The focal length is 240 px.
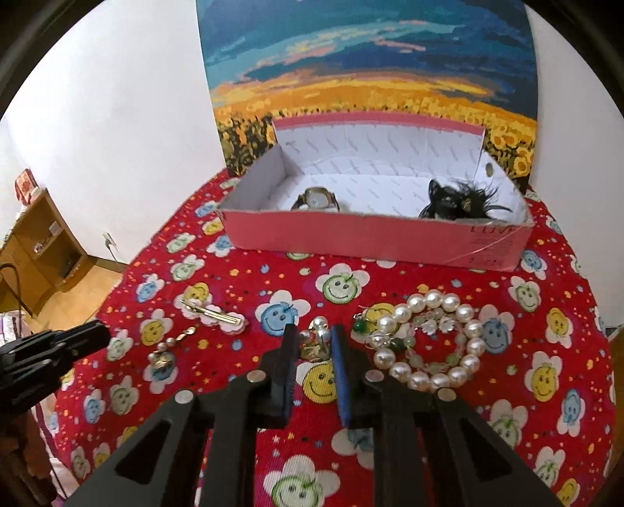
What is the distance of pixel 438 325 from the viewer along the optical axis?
14.4 centimetres

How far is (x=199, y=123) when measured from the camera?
0.379m

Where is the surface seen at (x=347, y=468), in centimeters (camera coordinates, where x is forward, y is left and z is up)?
(9.7, -1.9, -10.8)

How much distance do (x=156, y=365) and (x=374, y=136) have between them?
13.39 inches

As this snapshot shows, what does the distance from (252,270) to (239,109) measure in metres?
0.273

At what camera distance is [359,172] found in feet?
1.008

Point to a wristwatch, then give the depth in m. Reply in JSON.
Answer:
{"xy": [317, 199], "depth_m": 0.244}

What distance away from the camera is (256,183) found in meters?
0.269

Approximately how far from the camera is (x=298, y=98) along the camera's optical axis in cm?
27.0

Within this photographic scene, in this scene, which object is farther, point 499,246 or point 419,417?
point 499,246

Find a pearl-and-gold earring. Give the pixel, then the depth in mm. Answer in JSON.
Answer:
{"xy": [315, 345], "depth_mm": 122}

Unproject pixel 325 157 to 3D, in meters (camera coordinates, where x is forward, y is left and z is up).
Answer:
(0.306, -0.017, 0.157)

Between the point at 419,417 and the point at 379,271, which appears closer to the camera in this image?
the point at 419,417

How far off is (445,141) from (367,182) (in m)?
0.119

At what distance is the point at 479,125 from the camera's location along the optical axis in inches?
7.63

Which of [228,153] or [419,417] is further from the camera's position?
[228,153]

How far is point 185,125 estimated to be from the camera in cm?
38.4

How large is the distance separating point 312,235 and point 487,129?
28.2cm

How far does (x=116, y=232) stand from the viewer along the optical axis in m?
0.820

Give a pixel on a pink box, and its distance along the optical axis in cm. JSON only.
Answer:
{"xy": [374, 238], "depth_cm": 17.7}

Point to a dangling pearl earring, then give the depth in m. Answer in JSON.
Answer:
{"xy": [161, 360], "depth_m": 0.158}

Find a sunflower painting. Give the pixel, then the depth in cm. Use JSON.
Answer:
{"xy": [371, 78], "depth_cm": 22.6}

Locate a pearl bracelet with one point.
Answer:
(429,345)
